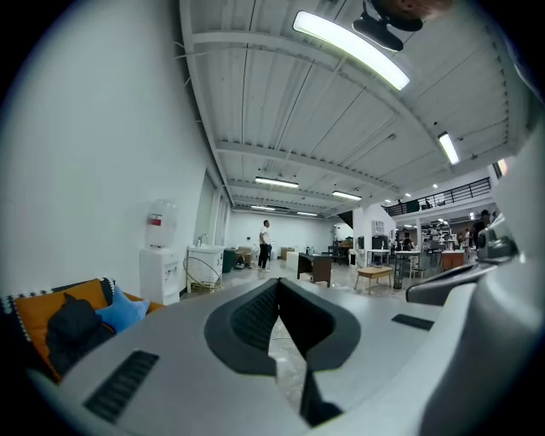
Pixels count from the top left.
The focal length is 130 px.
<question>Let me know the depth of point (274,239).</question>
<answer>4.95m</answer>
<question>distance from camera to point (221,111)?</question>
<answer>1.62m</answer>
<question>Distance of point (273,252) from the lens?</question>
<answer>4.89m</answer>
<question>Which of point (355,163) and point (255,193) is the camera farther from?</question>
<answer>point (255,193)</answer>
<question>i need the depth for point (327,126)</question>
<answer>1.82m</answer>
